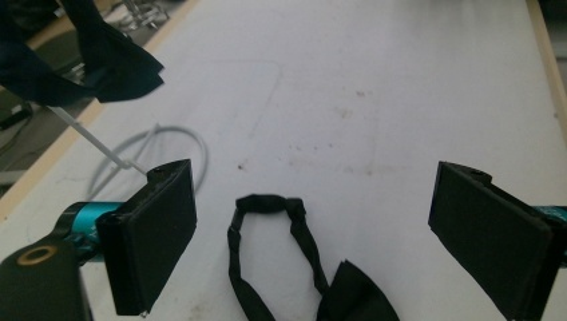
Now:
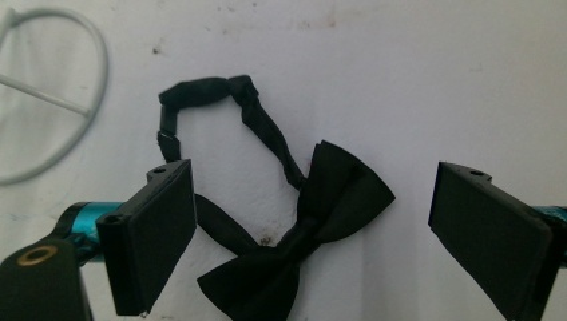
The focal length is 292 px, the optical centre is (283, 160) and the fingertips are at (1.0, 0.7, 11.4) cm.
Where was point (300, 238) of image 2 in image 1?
out of view
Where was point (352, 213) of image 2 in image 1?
out of view
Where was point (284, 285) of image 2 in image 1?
out of view
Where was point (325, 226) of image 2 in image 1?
out of view
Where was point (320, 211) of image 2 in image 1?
[335, 317]
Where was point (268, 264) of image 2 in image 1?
out of view
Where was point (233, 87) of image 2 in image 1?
[288, 205]
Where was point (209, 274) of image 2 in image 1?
out of view
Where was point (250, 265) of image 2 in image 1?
out of view
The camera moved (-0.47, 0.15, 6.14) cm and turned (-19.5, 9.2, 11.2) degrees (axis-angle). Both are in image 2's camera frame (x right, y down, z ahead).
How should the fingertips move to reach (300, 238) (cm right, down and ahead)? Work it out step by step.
In image 1: out of view, so can't triangulate
Estimated depth ≈ 13.8 cm
Right of the camera = (x - centre x) × depth / focal length = (300 - 283) × 13.8 / 292 = 0.8 cm
Down from the camera = (y - centre y) × depth / focal length = (238 - 160) × 13.8 / 292 = 3.7 cm
Offset = (right, down, depth) - fingertips = (0.8, 3.7, 13.8) - (1.0, 0.7, 11.4) = (-0.2, 3.0, 2.4) cm
Would the fingertips close on that exact spot? no
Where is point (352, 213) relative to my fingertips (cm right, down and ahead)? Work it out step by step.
In image 1: out of view, so can't triangulate
Estimated depth ≈ 14.3 cm
Right of the camera = (x - centre x) × depth / focal length = (352 - 283) × 14.3 / 292 = 3.4 cm
Down from the camera = (y - centre y) × depth / focal length = (213 - 160) × 14.3 / 292 = 2.6 cm
Offset = (right, down, depth) - fingertips = (3.4, 2.6, 14.3) - (1.0, 0.7, 11.4) = (2.4, 1.9, 2.9) cm
Would the fingertips close on that exact spot? no
